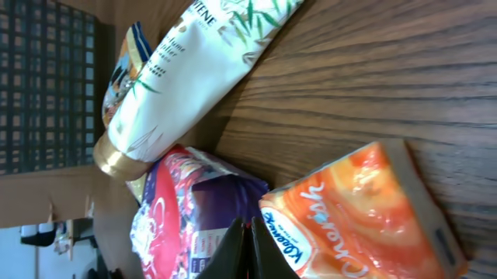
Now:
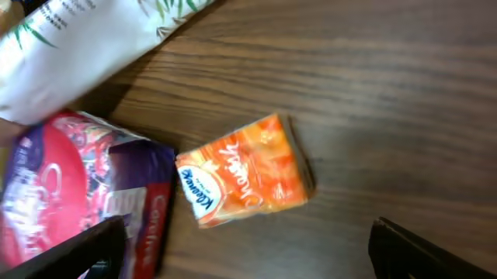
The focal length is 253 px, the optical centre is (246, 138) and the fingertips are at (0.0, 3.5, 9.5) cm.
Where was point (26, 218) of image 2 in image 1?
[142, 247]
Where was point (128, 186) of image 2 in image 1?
[214, 226]
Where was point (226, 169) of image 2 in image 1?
[309, 218]
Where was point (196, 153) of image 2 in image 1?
[278, 194]
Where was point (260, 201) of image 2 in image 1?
[364, 270]
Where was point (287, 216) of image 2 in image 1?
out of view
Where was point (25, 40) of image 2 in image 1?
[138, 92]
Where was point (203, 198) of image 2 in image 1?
[290, 248]
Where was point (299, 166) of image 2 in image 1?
[424, 225]
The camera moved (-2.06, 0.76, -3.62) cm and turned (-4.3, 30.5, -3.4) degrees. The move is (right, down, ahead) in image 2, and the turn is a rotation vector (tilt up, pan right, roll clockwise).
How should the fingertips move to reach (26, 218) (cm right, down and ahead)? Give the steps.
Match in image 1: (142, 247)
Lens distortion: small
Corrected for the turn = (142, 247) rotated by (4.3, -30.5, 3.4) degrees = (-88, 261)
Parallax in x = -88 - 26 = -114 px
Pixels from centre = -88 - 246 = -334 px
Depth = (focal length · move right - pixels from centre · move ahead) / parallax = (253 · (-2.06) - (-334) · (-3.62)) / (-114) = (-521.18 - 1209.08) / (-114) = -1730.26 / (-114) = 15.2 cm
Right of the camera ≈ -13.4 cm
Down from the camera ≈ 4.9 cm
Offset = (right, down, depth) - fingertips = (-13.4, 4.9, 15.2) - (0.0, 3.5, 9.5) = (-13.4, 1.4, 5.7) cm
Would the fingertips close on that exact spot? no
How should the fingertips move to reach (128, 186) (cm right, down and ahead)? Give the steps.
Match in image 1: (214, 226)
Lens distortion: small
Corrected for the turn = (214, 226) rotated by (4.3, -30.5, 3.4) degrees = (47, 217)
Parallax in x = 47 - 128 = -81 px
Pixels from centre = 47 - 246 = -199 px
Depth = (focal length · move right - pixels from centre · move ahead) / parallax = (253 · (-2.06) - (-199) · (-3.62)) / (-81) = (-521.18 - 720.38) / (-81) = -1241.56 / (-81) = 15.3 cm
Right of the camera = (x - centre x) · depth / focal length = (128 - 246) · 15.3 / 253 = -7.1 cm
Down from the camera = (y - centre y) · depth / focal length = (186 - 138) · 15.3 / 253 = 2.9 cm
Offset = (right, down, depth) - fingertips = (-7.1, 2.9, 15.3) - (0.0, 3.5, 9.5) = (-7.1, -0.6, 5.8) cm
Would the fingertips close on that exact spot? no
